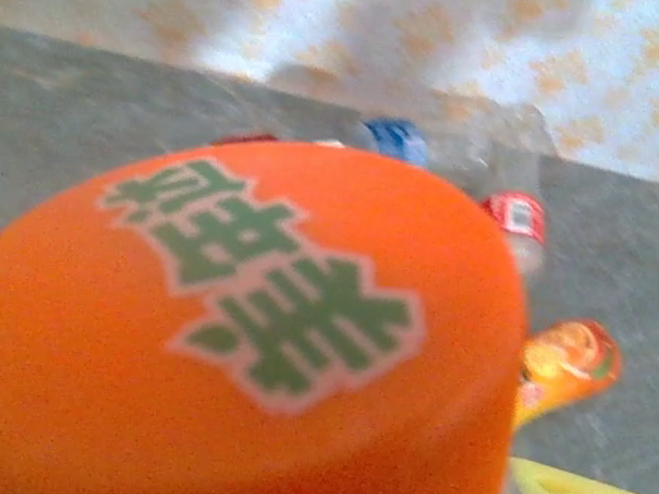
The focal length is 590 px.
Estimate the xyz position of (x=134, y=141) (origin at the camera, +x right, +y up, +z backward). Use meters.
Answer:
(-0.160, 0.086, -0.485)

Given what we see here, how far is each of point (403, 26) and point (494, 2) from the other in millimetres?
78

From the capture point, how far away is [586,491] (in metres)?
0.075

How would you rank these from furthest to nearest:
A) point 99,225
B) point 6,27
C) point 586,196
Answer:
point 586,196 > point 6,27 > point 99,225

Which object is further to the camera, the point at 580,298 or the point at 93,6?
the point at 580,298

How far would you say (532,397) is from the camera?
415 mm

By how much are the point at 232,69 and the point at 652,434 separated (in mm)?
502

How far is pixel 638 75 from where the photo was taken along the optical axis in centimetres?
57.4

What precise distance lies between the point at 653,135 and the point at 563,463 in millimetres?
382

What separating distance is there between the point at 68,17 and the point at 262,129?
0.625 feet

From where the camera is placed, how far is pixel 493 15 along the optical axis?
51.8 cm

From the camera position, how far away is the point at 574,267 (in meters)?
0.582

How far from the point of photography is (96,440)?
0.046 metres

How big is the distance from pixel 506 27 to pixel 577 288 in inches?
9.88

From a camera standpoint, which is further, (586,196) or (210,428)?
(586,196)

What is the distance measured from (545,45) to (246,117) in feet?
0.921

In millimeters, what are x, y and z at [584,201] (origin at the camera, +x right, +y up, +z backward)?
(276, 49, -641)

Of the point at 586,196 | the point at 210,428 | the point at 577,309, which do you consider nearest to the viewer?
the point at 210,428

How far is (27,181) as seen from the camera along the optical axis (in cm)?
43.5

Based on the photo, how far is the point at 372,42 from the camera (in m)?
0.540

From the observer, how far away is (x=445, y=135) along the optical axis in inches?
20.73

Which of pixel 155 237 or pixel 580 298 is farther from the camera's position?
pixel 580 298

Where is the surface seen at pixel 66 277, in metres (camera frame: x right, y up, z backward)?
(-0.027, -0.003, -0.060)
